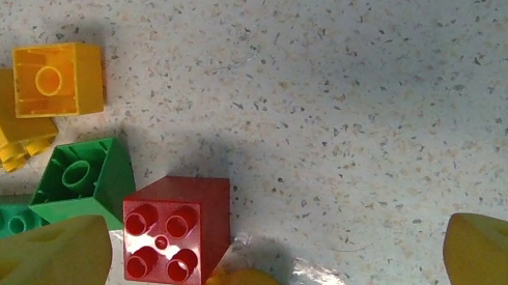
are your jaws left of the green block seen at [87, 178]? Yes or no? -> no
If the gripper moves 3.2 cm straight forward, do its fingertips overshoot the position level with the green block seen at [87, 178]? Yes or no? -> no
